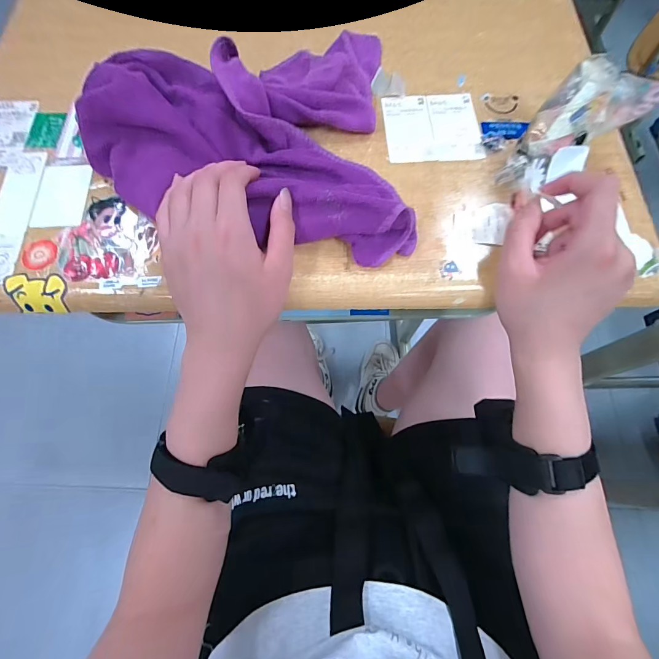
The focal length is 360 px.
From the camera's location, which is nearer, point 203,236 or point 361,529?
point 203,236

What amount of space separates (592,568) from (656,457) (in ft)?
3.344

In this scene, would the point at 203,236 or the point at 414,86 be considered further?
the point at 414,86

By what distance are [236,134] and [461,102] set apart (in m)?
0.201

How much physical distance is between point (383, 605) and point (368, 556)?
1.55 inches

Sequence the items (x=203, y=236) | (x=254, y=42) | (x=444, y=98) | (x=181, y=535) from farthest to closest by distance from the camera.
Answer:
(x=254, y=42) → (x=444, y=98) → (x=181, y=535) → (x=203, y=236)

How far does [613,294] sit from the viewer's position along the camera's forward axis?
0.731 ft

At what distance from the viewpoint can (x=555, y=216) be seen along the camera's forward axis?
0.799ft

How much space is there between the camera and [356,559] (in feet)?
1.035

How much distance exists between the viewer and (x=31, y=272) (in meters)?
0.266

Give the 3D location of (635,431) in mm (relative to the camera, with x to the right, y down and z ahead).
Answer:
(846, 283, 996)

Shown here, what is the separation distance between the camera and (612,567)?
248 millimetres

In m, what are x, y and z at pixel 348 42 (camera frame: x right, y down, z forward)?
(0.018, -0.270, 0.339)

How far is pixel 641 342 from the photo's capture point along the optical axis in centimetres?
51.1

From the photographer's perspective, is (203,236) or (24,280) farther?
(24,280)

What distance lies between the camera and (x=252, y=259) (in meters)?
0.232

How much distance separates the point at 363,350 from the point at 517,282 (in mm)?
833

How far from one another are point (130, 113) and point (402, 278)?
23.0 cm

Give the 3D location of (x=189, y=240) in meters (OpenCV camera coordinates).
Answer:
(-0.090, -0.057, 0.230)

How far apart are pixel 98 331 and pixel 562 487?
1.767 m

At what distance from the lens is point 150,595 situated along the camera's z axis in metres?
0.249

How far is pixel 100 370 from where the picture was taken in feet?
5.566

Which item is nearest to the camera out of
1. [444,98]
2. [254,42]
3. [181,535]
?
[181,535]
